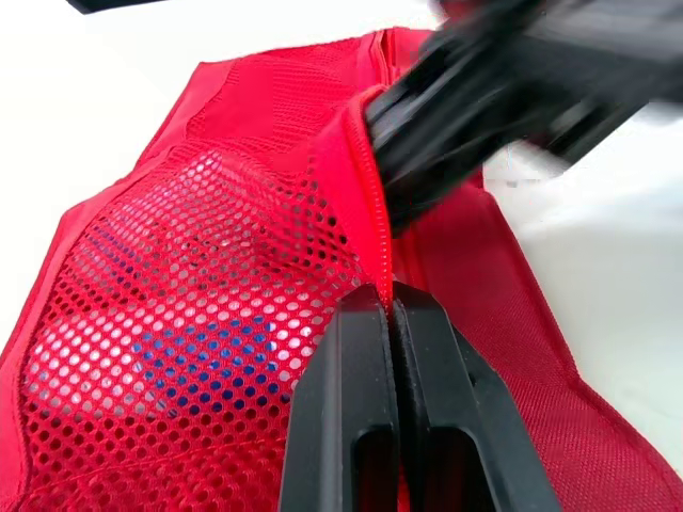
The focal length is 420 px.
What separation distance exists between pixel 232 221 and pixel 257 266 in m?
0.021

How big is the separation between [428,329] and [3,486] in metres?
0.111

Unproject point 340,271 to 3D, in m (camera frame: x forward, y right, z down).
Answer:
(0.112, -0.001, 0.003)

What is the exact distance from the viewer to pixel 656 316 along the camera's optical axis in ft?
0.413

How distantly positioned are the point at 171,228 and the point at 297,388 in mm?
90

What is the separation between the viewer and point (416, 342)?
0.222 feet

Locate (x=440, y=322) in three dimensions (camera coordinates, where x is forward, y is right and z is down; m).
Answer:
(0.072, 0.016, 0.011)

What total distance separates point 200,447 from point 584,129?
0.400ft

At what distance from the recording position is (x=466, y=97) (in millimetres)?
96

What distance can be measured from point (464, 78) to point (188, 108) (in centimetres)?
18.2

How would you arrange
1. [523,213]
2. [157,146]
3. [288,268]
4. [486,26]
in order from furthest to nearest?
[157,146], [523,213], [288,268], [486,26]

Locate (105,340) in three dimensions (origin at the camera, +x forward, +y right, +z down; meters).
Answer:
(0.117, -0.067, 0.023)

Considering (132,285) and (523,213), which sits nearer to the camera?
(132,285)

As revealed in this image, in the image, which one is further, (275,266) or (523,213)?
(523,213)

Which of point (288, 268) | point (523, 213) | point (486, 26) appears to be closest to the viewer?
point (486, 26)

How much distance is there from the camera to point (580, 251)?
5.80 inches

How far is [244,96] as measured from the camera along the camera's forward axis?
0.219 m

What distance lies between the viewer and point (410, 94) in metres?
0.105

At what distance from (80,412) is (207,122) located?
15.0cm

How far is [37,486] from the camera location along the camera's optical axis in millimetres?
100

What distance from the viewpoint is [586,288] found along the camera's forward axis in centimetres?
13.6

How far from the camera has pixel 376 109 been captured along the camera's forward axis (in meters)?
0.111
